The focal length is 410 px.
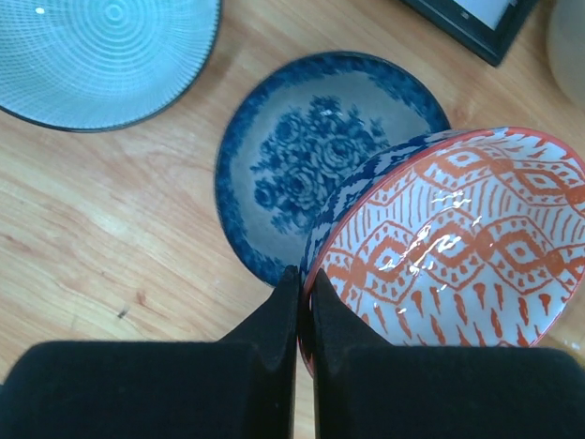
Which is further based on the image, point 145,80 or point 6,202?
point 6,202

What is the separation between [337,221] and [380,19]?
16.4cm

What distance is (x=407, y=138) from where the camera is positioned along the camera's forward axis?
0.213 metres

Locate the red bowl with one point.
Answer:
(465, 239)

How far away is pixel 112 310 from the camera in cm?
24.4

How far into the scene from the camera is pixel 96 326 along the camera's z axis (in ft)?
0.803

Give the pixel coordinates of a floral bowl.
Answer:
(306, 164)

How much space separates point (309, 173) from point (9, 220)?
6.55 inches

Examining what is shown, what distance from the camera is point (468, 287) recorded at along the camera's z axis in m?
0.166

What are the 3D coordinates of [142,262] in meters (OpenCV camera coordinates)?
(-0.088, 0.025, 0.240)

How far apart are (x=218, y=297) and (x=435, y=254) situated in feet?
0.462

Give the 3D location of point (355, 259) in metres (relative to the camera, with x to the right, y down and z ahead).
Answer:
(0.024, 0.015, 0.153)

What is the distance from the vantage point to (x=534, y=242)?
158mm

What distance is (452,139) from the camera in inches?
4.76

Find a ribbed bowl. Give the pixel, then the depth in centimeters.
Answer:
(81, 52), 19.7 centimeters

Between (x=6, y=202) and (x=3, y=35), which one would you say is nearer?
(x=3, y=35)

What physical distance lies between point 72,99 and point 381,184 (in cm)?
14.8

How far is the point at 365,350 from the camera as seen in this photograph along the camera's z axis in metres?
0.034

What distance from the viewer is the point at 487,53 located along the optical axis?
0.724ft

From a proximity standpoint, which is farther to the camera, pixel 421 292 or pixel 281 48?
pixel 281 48
